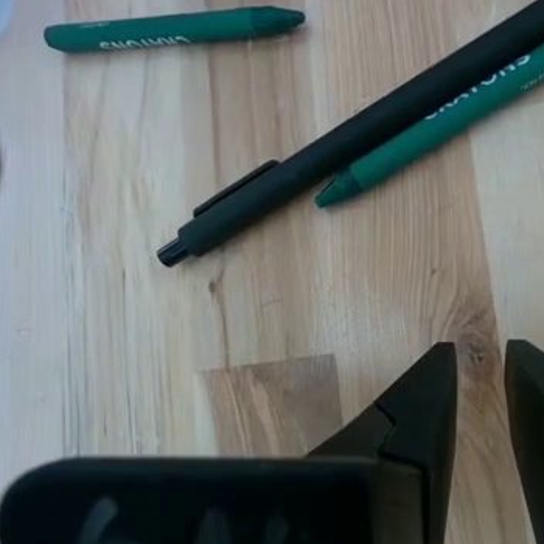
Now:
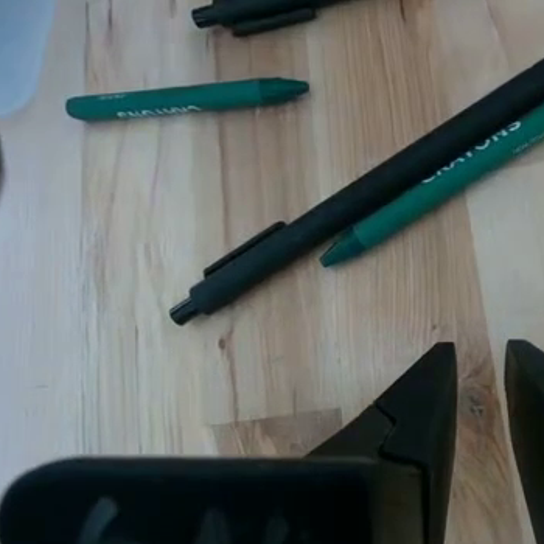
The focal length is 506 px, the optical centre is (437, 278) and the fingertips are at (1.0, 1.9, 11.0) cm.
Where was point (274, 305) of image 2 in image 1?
[266, 247]
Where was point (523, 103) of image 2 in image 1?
[533, 36]
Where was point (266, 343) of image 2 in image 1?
[258, 287]
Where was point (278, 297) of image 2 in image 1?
[271, 239]
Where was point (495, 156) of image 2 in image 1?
[501, 92]
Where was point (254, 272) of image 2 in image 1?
[245, 213]
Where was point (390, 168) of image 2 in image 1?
[390, 104]
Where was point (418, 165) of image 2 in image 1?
[420, 101]
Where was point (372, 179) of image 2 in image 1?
[370, 115]
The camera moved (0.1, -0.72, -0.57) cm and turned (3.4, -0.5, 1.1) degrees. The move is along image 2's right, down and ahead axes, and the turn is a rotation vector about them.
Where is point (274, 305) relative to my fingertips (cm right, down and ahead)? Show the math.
In image 1: (266, 247)
Lens distortion: small
Corrected for the turn = (266, 247) rotated by (-3.4, 0.5, -1.1) degrees = (271, 280)
Parallax in y = 280 - 305 = -25 px
Pixels from centre = 280 - 278 = 2 px
Depth = (focal length · move down - pixels from centre · move ahead) / parallax = (506 · (-0.72) - 2 · (-0.57)) / (-25) = (-364.32 - (-1.14)) / (-25) = -363.18 / (-25) = 14.5 cm
Right of the camera = (x - centre x) · depth / focal length = (274 - 437) · 14.5 / 506 = -4.7 cm
Down from the camera = (y - centre y) · depth / focal length = (305 - 278) · 14.5 / 506 = 0.8 cm
Offset = (right, down, depth) - fingertips = (-4.7, 0.8, 14.5) - (1.0, 1.9, 11.0) = (-5.7, -1.1, 3.5) cm
Would the fingertips close on that exact spot? no
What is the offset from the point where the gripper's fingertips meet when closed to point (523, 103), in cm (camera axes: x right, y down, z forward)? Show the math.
In image 1: (533, 36)
Lens distortion: small
Corrected for the turn = (533, 36) rotated by (-3.4, 0.5, -1.1) degrees = (531, 70)
Parallax in y = 70 - 103 = -33 px
Pixels from centre = 70 - 278 = -208 px
Depth = (focal length · move down - pixels from centre · move ahead) / parallax = (506 · (-0.72) - (-208) · (-0.57)) / (-33) = (-364.32 - 118.56) / (-33) = -482.88 / (-33) = 14.6 cm
Right of the camera = (x - centre x) · depth / focal length = (523 - 437) · 14.6 / 506 = 2.5 cm
Down from the camera = (y - centre y) · depth / focal length = (103 - 278) · 14.6 / 506 = -5.0 cm
Offset = (right, down, depth) - fingertips = (2.5, -5.0, 14.6) - (1.0, 1.9, 11.0) = (1.5, -6.9, 3.6) cm
Would the fingertips close on that exact spot? no
